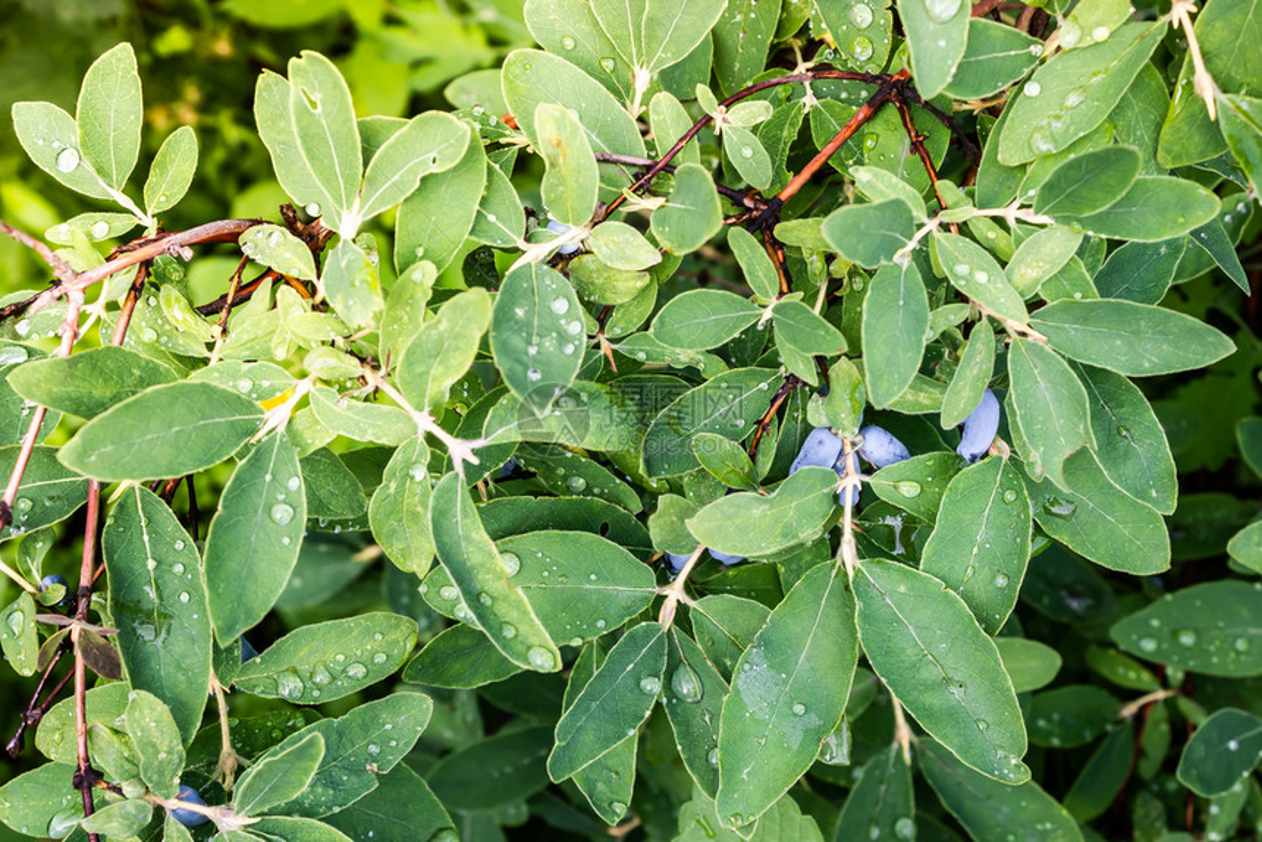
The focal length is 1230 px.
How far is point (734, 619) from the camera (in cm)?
27.2
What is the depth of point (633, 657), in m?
0.27
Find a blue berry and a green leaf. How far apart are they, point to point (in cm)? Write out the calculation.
Blue berry: at (980, 427), depth ≈ 26.1 cm
Green leaf: at (787, 694), depth ≈ 25.2 cm
Gap in the image plane ≈ 6.9 cm
Depth gap = 26.1 − 25.2 = 0.9 cm
Distance = √(gap in the image plane² + depth gap²) = √(6.9² + 0.9²) = 7.0 cm
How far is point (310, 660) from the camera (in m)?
0.28
